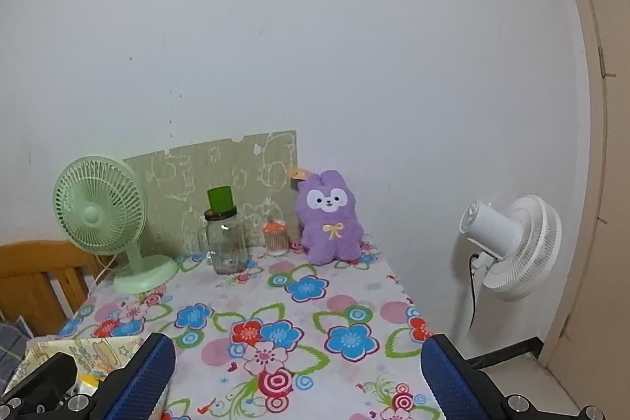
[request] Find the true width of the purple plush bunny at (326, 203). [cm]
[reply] 12.1
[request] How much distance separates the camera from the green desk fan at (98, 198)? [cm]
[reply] 50.3
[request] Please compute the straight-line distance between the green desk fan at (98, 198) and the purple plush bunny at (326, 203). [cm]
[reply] 47.6
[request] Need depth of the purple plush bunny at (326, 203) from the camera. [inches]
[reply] 26.7
